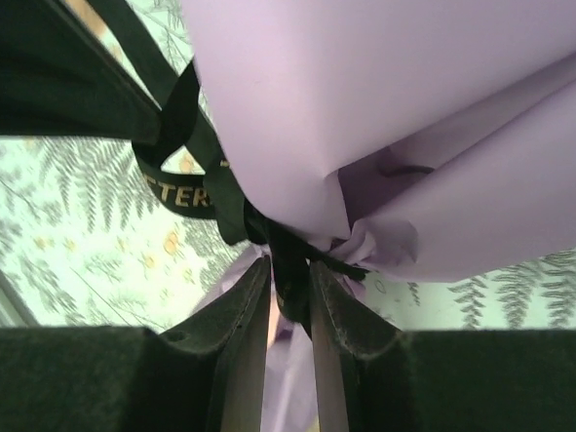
shallower of the point at (61, 131) and the paper seen at (369, 84): paper seen at (369, 84)
the point at (61, 131) distance from the paper seen at (369, 84) (metres): 0.135
deeper of the point at (519, 241) and the point at (219, 422): point at (519, 241)
lens-to-point at (340, 148) distance (metres): 0.118
estimated depth of the point at (57, 379) (metres): 0.032
the point at (54, 211) camera depth (metres): 0.336
the point at (304, 412) z-depth (metres): 0.183
